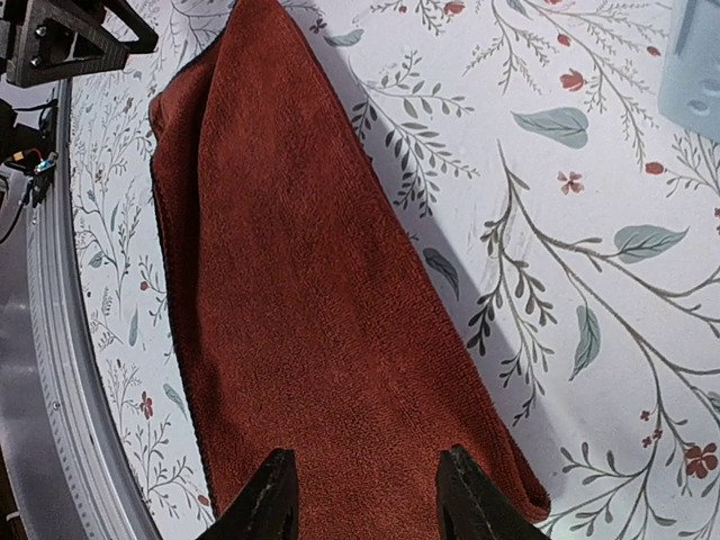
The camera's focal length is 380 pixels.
Is the spot at pixel (588, 406) set back farther from the camera than the spot at pixel (199, 66)?
1: Yes
2: No
Answer: 2
Tell me the distance from the camera to the spot at pixel (151, 38).
1: 21.3 centimetres
2: 46.3 centimetres
Answer: 1
camera to the spot at pixel (485, 240) distance pls
1: 14.8 centimetres
2: 28.6 centimetres
Answer: 1
Is it the spot at pixel (603, 165) or the spot at pixel (90, 422) that's closer to the camera?
1: the spot at pixel (90, 422)
2: the spot at pixel (603, 165)
Answer: 2
